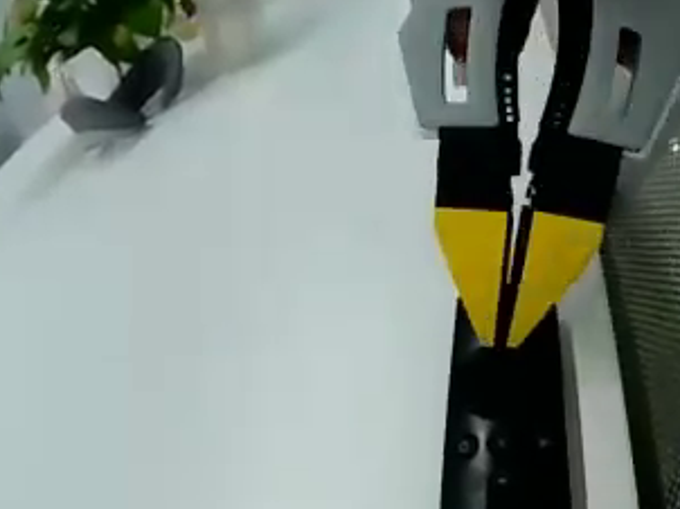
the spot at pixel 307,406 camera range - 7.0 in
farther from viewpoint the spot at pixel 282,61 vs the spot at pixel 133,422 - The spot at pixel 282,61
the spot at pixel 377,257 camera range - 9.1 in
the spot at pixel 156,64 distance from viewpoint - 21.8 in
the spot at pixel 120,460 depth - 7.4 in
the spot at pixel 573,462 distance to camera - 5.2 in
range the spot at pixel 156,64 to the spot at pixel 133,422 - 19.6 in
